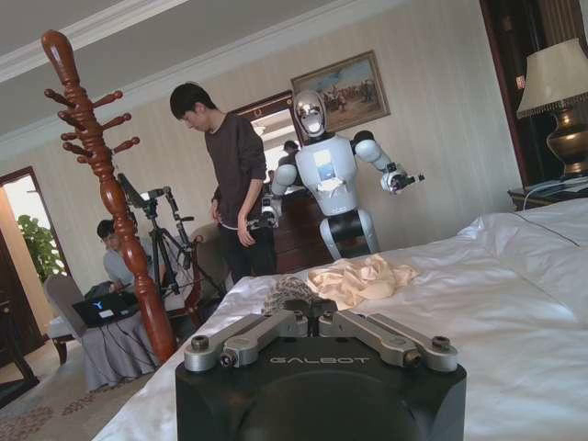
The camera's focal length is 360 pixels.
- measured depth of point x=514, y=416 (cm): 51
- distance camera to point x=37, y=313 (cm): 459
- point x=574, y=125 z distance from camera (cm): 196
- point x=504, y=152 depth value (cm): 325
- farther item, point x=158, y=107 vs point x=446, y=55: point x=158, y=107
